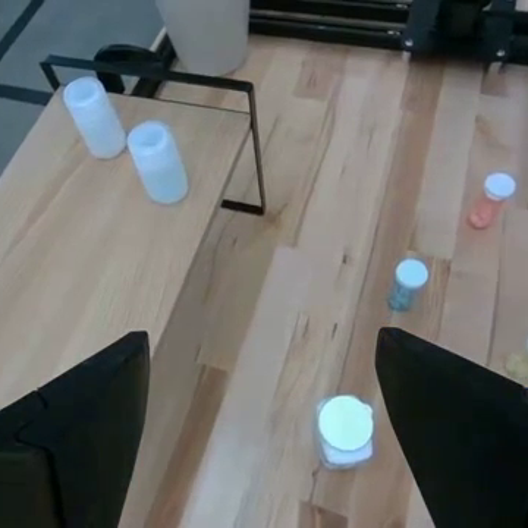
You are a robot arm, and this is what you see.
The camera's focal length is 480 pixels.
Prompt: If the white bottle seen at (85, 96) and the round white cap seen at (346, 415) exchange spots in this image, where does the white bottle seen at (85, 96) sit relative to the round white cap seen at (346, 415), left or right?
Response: right

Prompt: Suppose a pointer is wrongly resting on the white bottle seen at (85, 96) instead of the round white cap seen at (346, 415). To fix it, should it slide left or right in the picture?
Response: right

